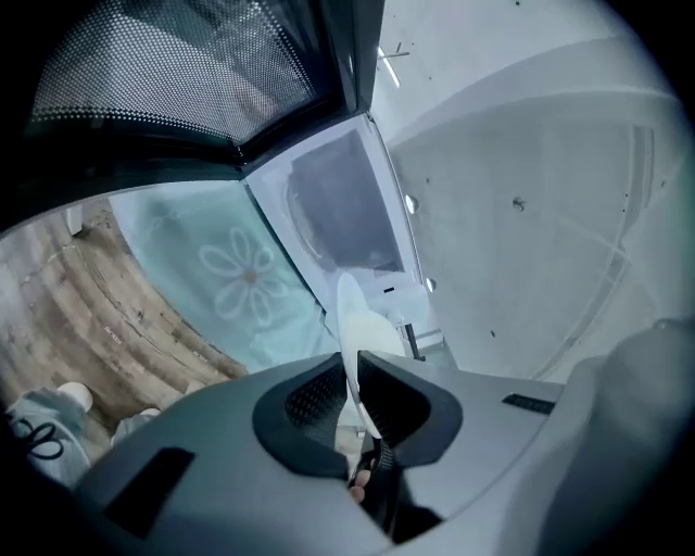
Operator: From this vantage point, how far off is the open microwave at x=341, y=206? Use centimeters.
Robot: roughly 28.5 cm
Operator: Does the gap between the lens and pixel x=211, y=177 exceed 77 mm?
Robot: yes
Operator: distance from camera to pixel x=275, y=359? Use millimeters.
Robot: roughly 236 mm
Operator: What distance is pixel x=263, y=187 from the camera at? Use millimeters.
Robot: roughly 252 mm
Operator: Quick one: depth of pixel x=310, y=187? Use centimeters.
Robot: roughly 26.4 cm
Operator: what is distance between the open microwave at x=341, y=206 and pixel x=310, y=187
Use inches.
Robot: roughly 2.6 in
